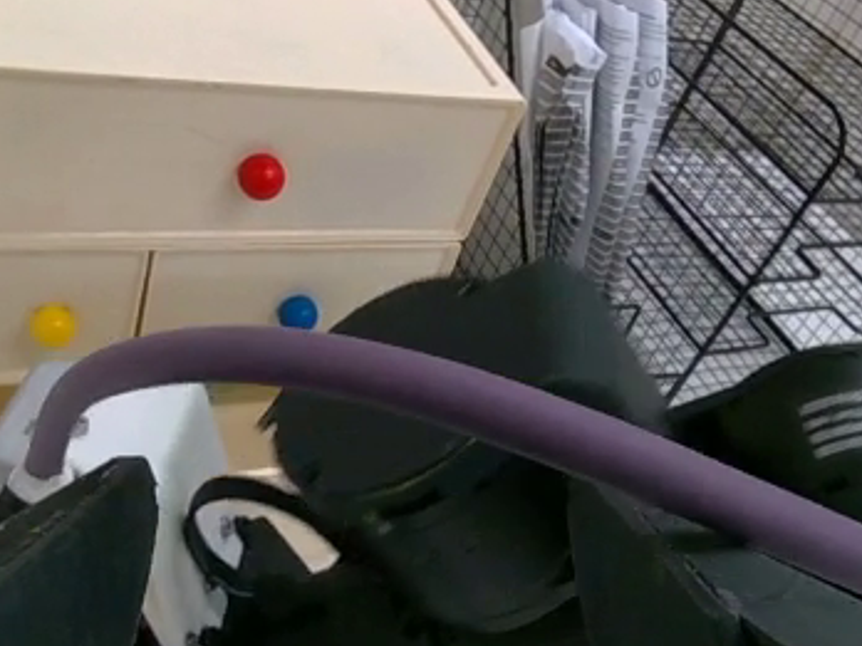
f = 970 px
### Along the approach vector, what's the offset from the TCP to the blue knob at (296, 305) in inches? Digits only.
9.1

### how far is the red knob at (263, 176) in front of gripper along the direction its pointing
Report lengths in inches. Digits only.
8.8

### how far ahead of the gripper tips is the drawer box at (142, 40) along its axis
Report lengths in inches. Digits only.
9.6

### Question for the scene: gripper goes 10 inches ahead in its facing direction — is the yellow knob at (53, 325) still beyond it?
nope

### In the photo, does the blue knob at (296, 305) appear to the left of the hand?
yep

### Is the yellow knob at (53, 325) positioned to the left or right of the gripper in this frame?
left

